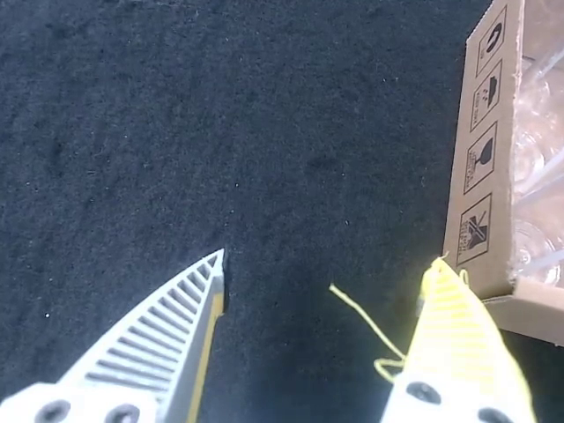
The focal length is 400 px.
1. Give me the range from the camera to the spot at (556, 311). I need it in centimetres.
11.4 centimetres.
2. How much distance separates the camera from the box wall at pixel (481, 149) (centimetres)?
15.8 centimetres.
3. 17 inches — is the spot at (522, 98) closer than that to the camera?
Yes.
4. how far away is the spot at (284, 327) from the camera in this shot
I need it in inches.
6.3 inches.
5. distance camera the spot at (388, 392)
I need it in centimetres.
15.1 centimetres.
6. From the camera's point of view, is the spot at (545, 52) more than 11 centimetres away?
Yes.
